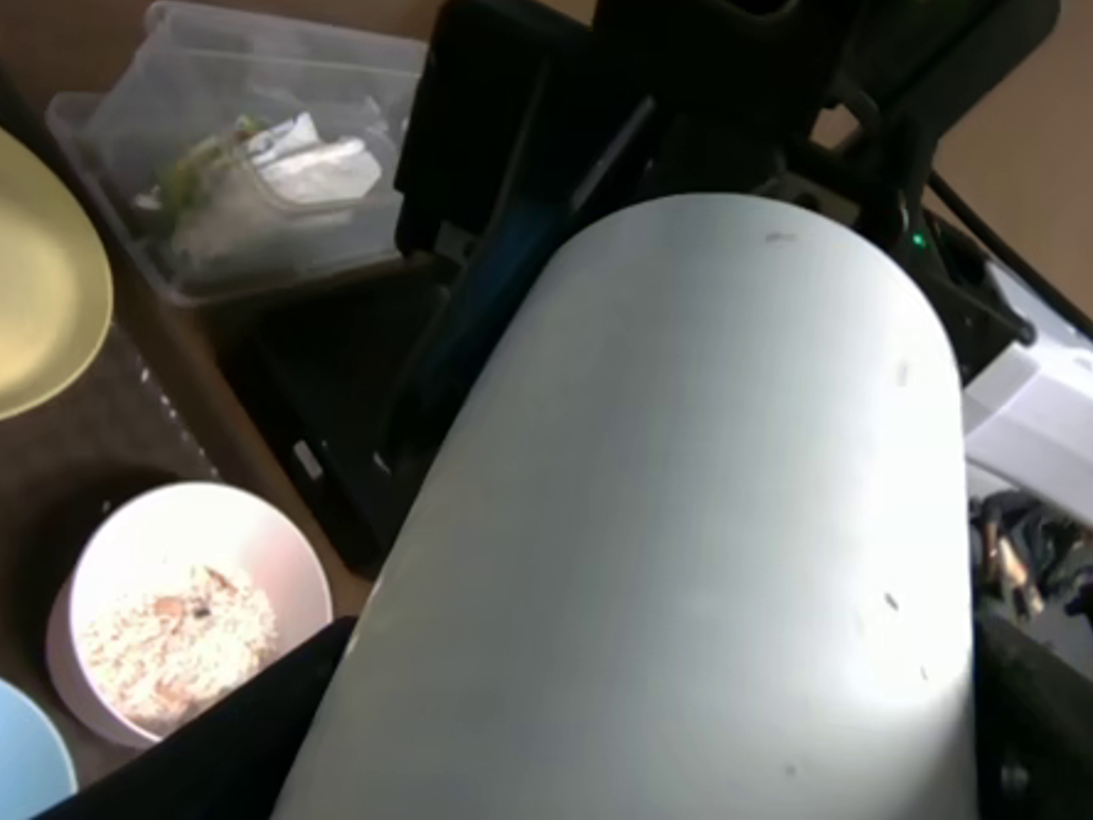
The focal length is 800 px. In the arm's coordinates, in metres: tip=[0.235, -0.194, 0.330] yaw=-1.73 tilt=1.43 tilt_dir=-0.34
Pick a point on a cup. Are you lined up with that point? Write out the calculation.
Cup: at (697, 501)
Where the gripper would land if lowered vertically: (645, 660)
Offset right in the picture ≈ -0.020 m (measured parallel to the ground, though from here the point appears right of the landing spot)
Offset up in the picture ≈ -0.001 m
Picture right, in the arm's axes = (cos(yaw), sin(yaw)) = (cos(-1.73), sin(-1.73)) = (-0.159, -0.987)
Picture up, in the arm's axes = (-sin(yaw), cos(yaw)) = (0.987, -0.159)
Move = offset right × picture right + offset up × picture up = -0.020 × (-0.159, -0.987) + (-0.001) × (0.987, -0.159) = (0.002, 0.020) m
Goal = tip + move = (0.235, -0.194) + (0.002, 0.020) = (0.237, -0.174) m
Distance to move = √(0.002² + 0.020²) = 0.02010 m
Lined up (within 0.02 m)? 0.02010 ≥ 0.02, so no
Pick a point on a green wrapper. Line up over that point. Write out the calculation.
Green wrapper: at (205, 168)
Where the gripper would land if lowered vertically: (645, 660)
Offset right in the picture ≈ -0.066 m
Offset up in the picture ≈ 0.356 m
Picture right, in the arm's axes = (cos(yaw), sin(yaw)) = (cos(-1.73), sin(-1.73)) = (-0.159, -0.987)
Picture up, in the arm's axes = (-sin(yaw), cos(yaw)) = (0.987, -0.159)
Move = offset right × picture right + offset up × picture up = -0.066 × (-0.159, -0.987) + 0.356 × (0.987, -0.159) = (0.362, 0.009) m
Goal = tip + move = (0.235, -0.194) + (0.362, 0.009) = (0.597, -0.185) m
Distance to move = √(0.362² + 0.009²) = 0.362 m
Already lined up (within 0.02 m)? 0.362 ≥ 0.02, so no
